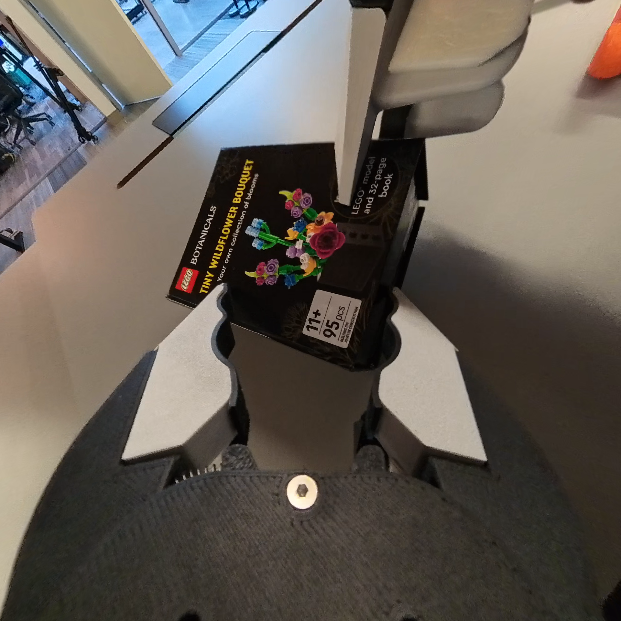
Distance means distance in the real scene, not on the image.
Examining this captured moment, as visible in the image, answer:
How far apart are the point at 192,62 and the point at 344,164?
4.001 metres

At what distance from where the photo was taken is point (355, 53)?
96 mm

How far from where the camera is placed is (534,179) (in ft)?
0.589

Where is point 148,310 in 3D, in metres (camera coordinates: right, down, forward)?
(-0.162, 0.000, 0.261)

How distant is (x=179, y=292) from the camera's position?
16.9 cm

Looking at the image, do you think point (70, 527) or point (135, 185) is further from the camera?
point (135, 185)

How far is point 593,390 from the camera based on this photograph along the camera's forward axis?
0.413 ft

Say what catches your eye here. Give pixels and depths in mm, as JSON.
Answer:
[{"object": "white table", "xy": [100, 336], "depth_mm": 270}, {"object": "black cardboard box", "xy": [285, 235], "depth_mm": 141}]

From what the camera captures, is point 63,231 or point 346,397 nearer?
point 346,397

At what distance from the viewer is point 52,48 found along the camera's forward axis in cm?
229.5

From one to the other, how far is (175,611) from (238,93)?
1.706ft

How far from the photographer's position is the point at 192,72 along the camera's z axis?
49.7 cm

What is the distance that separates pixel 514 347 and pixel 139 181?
486mm

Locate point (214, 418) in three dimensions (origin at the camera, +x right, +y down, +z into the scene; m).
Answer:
(-0.025, 0.028, 0.068)

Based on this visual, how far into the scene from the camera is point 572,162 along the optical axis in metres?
0.175

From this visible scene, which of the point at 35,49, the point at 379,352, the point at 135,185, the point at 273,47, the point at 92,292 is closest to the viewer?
the point at 379,352

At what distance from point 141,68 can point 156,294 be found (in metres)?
3.534

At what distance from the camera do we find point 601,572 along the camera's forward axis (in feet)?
0.340
